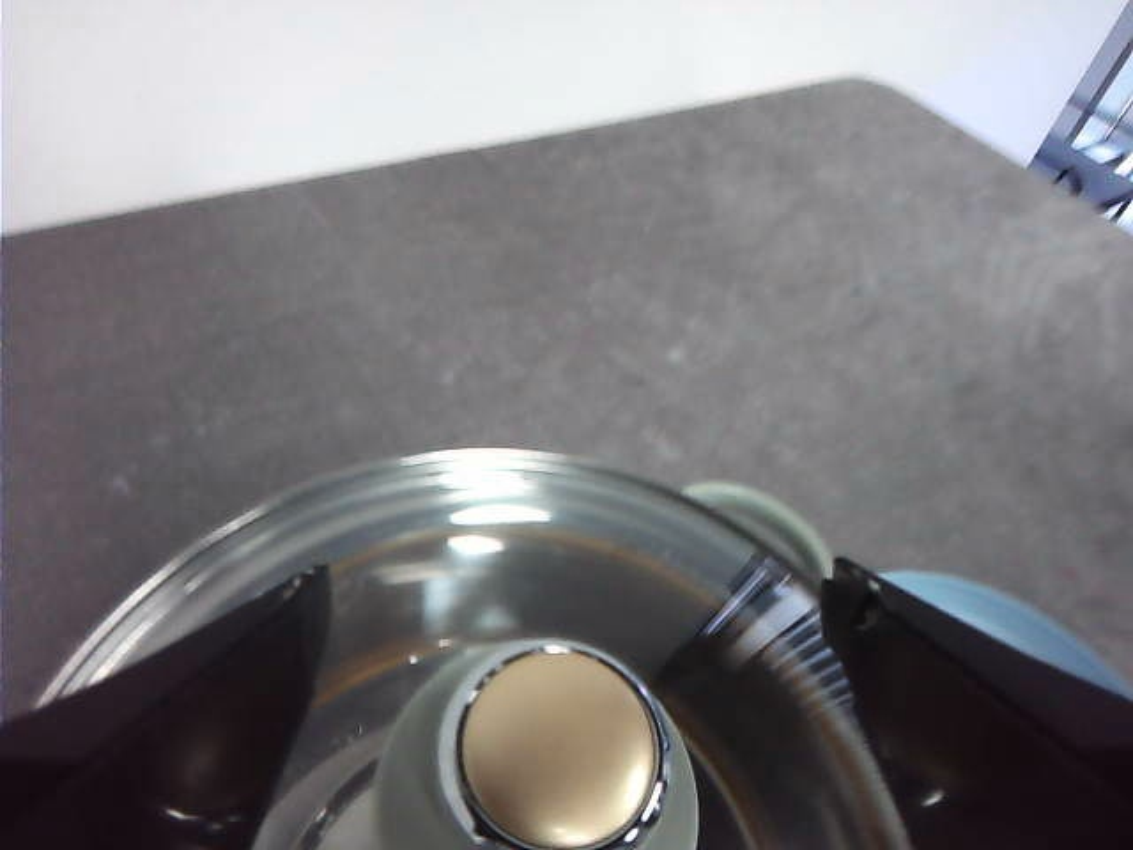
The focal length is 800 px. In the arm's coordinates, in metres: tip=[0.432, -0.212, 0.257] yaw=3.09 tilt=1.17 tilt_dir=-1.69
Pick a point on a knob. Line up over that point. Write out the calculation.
Knob: at (563, 746)
Spot straight below the gripper: (548, 713)
Gap right in the image ≈ 0.002 m
Gap up in the image ≈ -0.007 m
Image right, in the arm's axes = (cos(yaw), sin(yaw)) = (cos(3.09), sin(3.09)) = (-0.999, 0.052)
Image up, in the arm's axes = (-sin(yaw), cos(yaw)) = (-0.052, -0.999)
Move = gap right × image right + gap up × image up = 0.002 × (-0.999, 0.052) + (-0.007) × (-0.052, -0.999) = (-0.002, 0.007) m
Goal = tip + move = (0.432, -0.212) + (-0.002, 0.007) = (0.430, -0.205) m
Distance to move = √((-0.002)² + 0.007²) = 0.007 m
Lined up before moving (within 0.02 m)? 0.007 < 0.02, so yes
